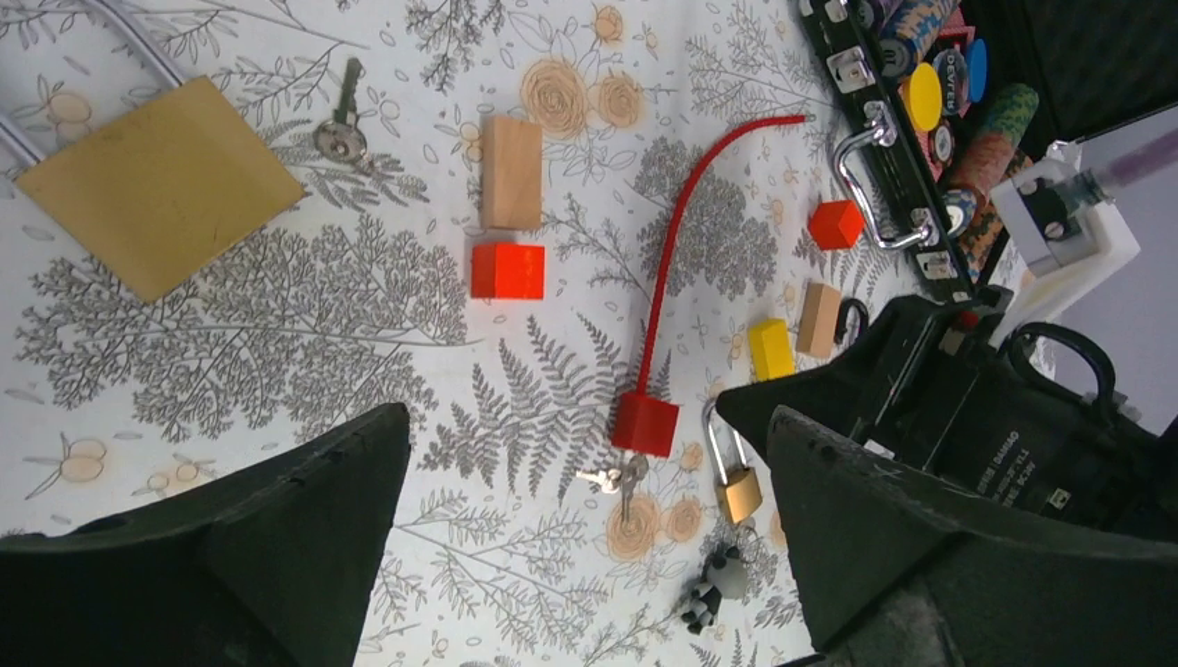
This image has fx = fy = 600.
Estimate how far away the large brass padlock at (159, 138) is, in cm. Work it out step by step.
Physical size ~ 6.8 cm
Edges: (72, 235), (211, 82)
Size in the image = sqrt((211 - 72)**2 + (235 - 82)**2) = 207 px
Depth = focal length * physical size / size in the image = 600 * 6.8 / 207 = 19.7 cm
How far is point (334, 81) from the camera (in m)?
0.241
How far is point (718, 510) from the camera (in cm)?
38.9
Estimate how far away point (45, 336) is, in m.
0.196
